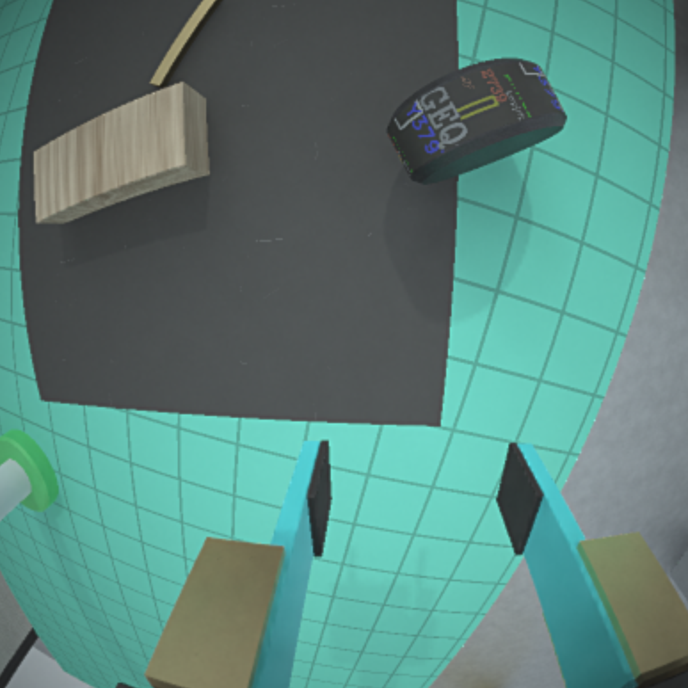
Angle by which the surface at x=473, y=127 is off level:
23°
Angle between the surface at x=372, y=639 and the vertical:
90°
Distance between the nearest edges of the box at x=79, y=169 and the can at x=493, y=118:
10.9 cm
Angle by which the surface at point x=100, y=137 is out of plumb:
90°
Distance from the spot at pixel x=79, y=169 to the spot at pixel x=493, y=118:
23.6 cm
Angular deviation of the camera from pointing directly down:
15°
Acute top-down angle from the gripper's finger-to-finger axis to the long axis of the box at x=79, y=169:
6°
